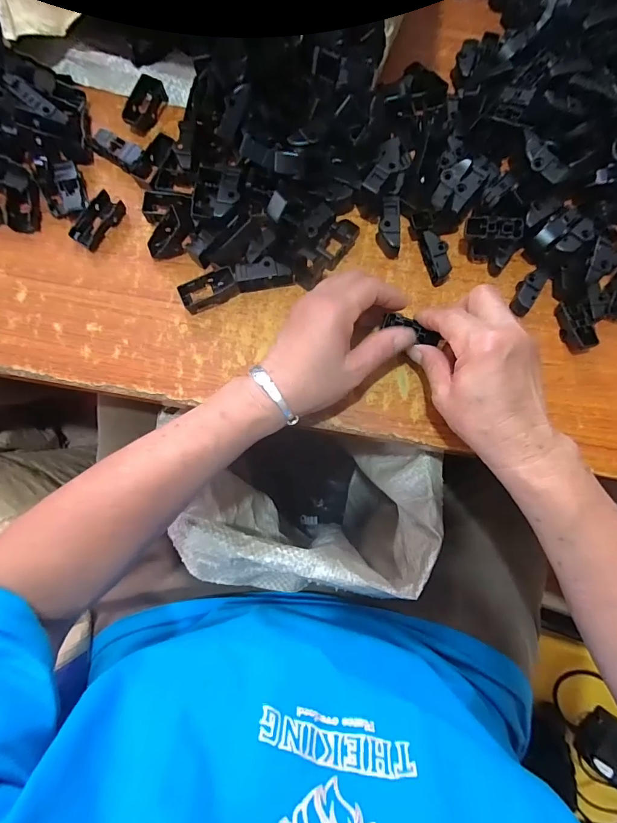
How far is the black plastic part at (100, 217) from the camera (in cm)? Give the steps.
Endpoints: (121, 200), (83, 247)
Real size ≈ 5.5 cm
Size in pixels = √((121 − 83)² + (247 − 200)²) = 60 px
Focal length ≈ 400 px
Depth = focal length × real size ÷ size in pixels = 400 × 5.5 ÷ 60 = 36.7 cm
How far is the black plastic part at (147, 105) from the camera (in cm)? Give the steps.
Endpoints: (159, 80), (131, 131)
Real size ≈ 5.6 cm
Size in pixels = √((159 − 131)² + (131 − 80)²) = 58 px
Depth = focal length × real size ÷ size in pixels = 400 × 5.6 ÷ 58 = 38.6 cm
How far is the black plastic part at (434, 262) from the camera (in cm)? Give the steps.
Endpoints: (425, 230), (442, 285)
Real size ≈ 5.1 cm
Size in pixels = √((442 − 425)² + (285 − 230)²) = 58 px
Depth = focal length × real size ÷ size in pixels = 400 × 5.1 ÷ 58 = 35.2 cm
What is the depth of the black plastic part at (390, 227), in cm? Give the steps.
Endpoints: (389, 195), (389, 258)
Real size ≈ 5.7 cm
Size in pixels = 258 − 195 = 63 px
Depth = focal length × real size ÷ size in pixels = 400 × 5.7 ÷ 63 = 36.2 cm
